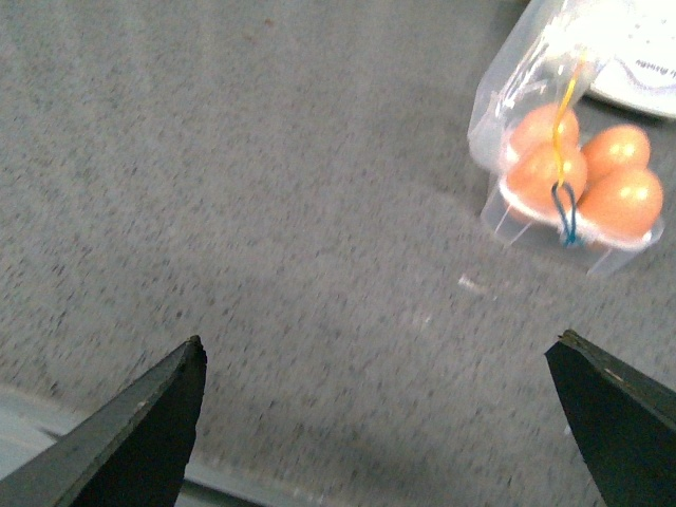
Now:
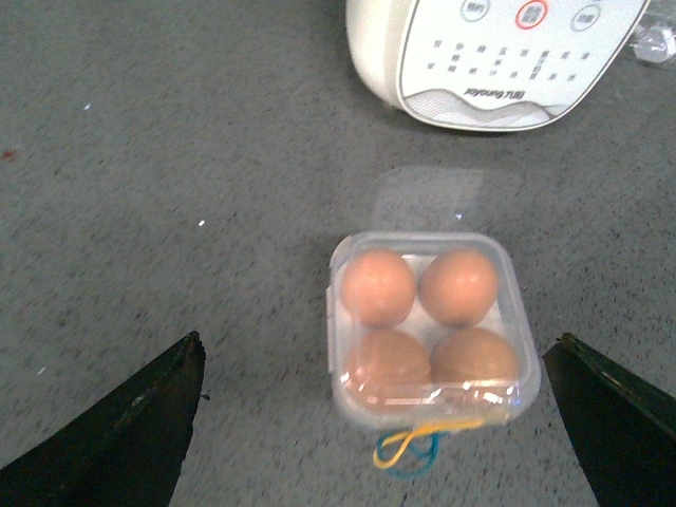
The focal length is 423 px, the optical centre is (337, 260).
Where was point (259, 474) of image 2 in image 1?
[412, 235]
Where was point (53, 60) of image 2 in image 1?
out of view
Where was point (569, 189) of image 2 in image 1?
out of view
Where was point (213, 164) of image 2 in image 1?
[408, 72]
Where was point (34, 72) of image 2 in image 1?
out of view
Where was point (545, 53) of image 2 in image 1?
out of view
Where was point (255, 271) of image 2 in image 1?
[429, 133]
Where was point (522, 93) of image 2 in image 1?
out of view
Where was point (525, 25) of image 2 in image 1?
out of view
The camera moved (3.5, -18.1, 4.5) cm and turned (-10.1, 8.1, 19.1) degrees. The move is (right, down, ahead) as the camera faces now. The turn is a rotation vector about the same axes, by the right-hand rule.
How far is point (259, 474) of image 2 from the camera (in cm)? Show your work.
Same point in image 1: (412, 235)
Lens distortion: small
Without the rotation = (412, 235) rotated by (10.1, -8.1, -19.1) degrees = (329, 147)
Disparity in y = 147 - 474 = -327 px
Pixels from centre = 147 - 260 = -113 px
Depth = (focal length * move down - pixels from centre * move ahead) / disparity = (423 * (-18.1) - (-113) * 4.5) / (-327) = (-7656.3 - (-508.5)) / (-327) = -7147.8 / (-327) = 21.9 cm
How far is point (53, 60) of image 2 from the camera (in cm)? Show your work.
Same point in image 1: out of view, so can't triangulate
Depth ~ 38.0 cm
